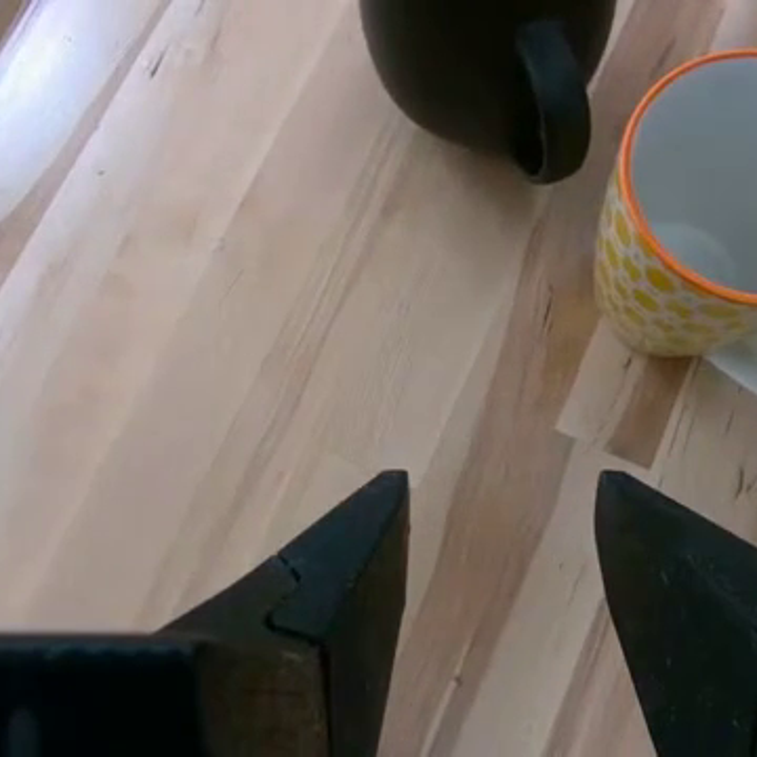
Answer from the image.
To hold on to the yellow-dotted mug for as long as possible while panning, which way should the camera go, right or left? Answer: right
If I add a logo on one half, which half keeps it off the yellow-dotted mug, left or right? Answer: left
